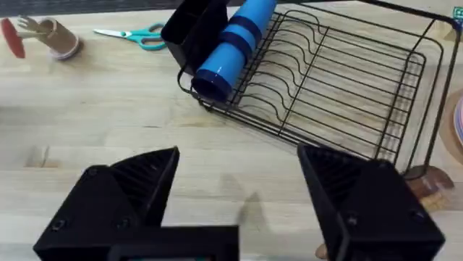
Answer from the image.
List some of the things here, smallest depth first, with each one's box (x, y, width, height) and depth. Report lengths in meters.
- blue cup: [191, 42, 55, 60], 0.451 m
- black plastic utensil holder: [161, 0, 68, 75], 0.452 m
- blue cup: [229, 0, 47, 43], 0.503 m
- black wire dish rack: [179, 1, 282, 172], 0.516 m
- wooden utensil: [18, 15, 33, 19], 0.532 m
- wooden utensil: [17, 32, 29, 7], 0.535 m
- red spatula: [1, 18, 24, 41], 0.535 m
- teal scissors: [93, 23, 73, 28], 0.618 m

